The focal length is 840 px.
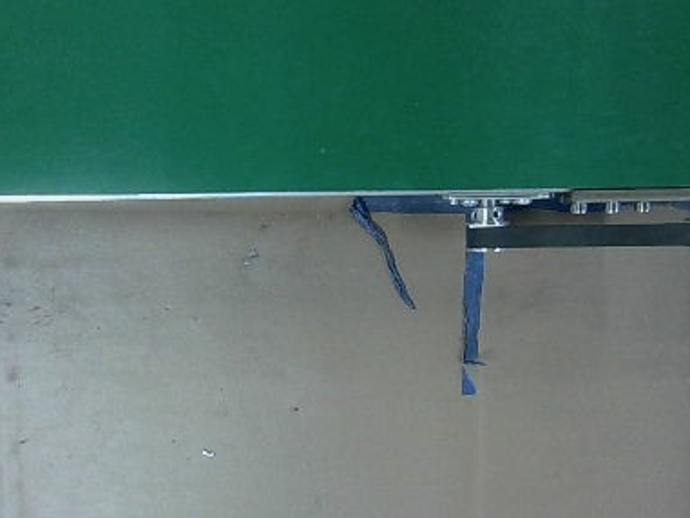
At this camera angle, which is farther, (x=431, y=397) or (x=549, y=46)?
(x=431, y=397)

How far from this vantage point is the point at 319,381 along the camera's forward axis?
448mm

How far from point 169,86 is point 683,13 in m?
0.226

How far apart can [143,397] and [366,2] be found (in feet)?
0.767

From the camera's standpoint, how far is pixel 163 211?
448mm

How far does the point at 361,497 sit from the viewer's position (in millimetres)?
449

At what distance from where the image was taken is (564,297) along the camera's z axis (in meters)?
0.440

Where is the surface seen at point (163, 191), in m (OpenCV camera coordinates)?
(-0.079, -0.030, 0.376)

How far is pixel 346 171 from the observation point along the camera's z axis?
37.3cm

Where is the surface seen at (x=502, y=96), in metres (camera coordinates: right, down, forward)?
(0.069, -0.071, 0.369)

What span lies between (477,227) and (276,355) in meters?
0.130

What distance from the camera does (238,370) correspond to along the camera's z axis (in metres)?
0.450

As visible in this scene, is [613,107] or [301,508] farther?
[301,508]

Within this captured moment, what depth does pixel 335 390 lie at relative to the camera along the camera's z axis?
17.62 inches

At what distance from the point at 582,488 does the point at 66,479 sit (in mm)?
278

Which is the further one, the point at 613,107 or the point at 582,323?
the point at 582,323

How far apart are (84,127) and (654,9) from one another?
0.254m

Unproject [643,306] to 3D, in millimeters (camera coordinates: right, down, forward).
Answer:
(158, 25, 438)

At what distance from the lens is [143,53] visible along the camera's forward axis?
376 mm

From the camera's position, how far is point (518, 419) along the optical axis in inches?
17.46

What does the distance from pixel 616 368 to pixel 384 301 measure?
0.421 ft
